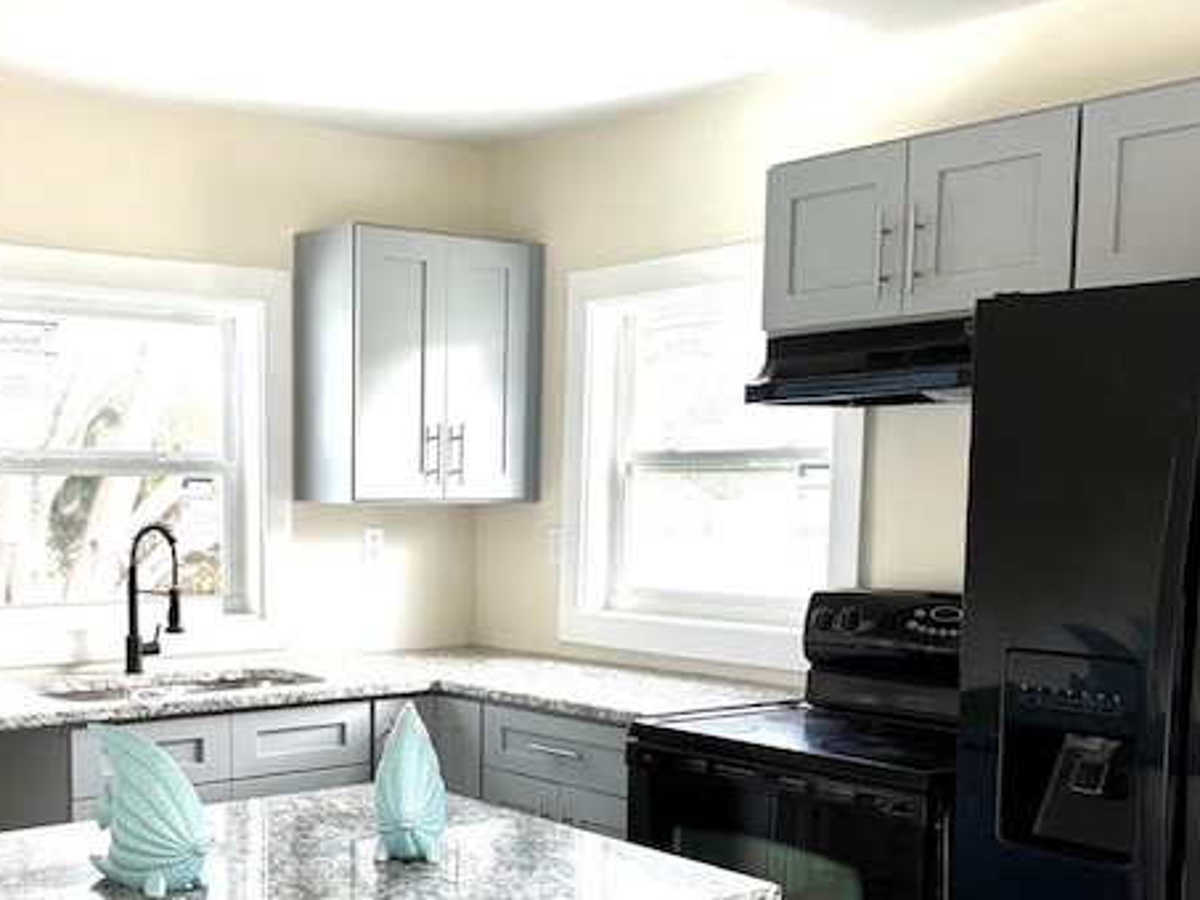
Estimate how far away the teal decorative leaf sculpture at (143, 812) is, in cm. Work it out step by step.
Endpoints: (143, 735), (149, 899)
True size ≈ 21.3 cm
Size in pixels = √((149 - 143)² + (899 - 735)²) = 164 px
Focal length ≈ 1600 px
Distance = focal length × true size / size in pixels = 1600 × 21.3 / 164 = 207.8 cm
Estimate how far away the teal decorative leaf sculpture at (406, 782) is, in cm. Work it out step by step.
Endpoints: (410, 702), (410, 863)
True size ≈ 22.3 cm
Size in pixels = 863 - 702 = 161 px
Distance = focal length × true size / size in pixels = 1600 × 22.3 / 161 = 221.6 cm
